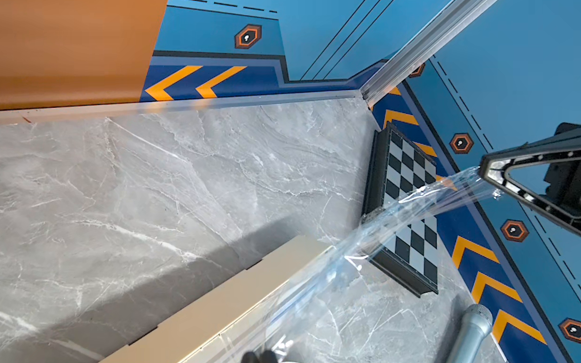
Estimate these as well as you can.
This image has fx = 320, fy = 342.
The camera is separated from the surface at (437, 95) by 0.76 m.
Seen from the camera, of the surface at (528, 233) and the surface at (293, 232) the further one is the surface at (528, 233).
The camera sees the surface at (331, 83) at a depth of 0.74 m.
